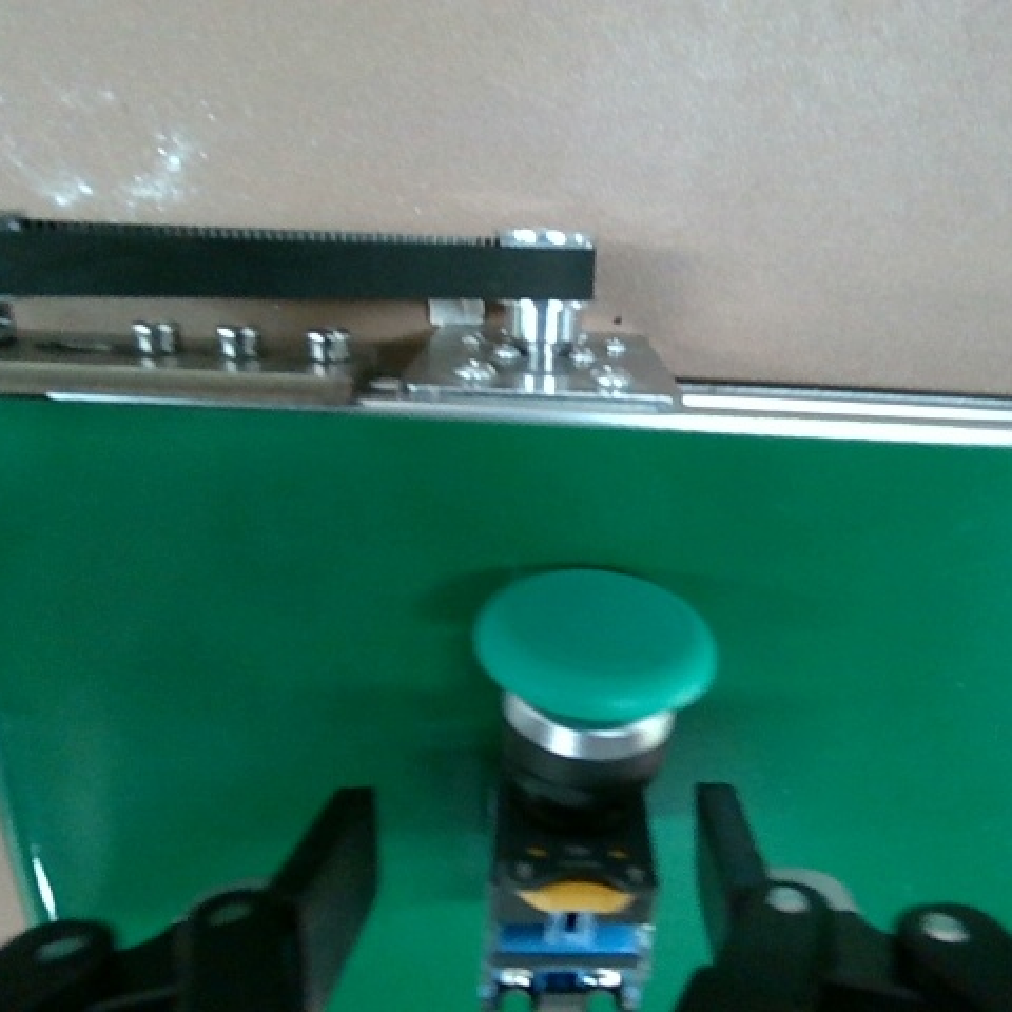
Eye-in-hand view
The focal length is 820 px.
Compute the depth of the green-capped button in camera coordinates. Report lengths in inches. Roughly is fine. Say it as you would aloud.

five inches

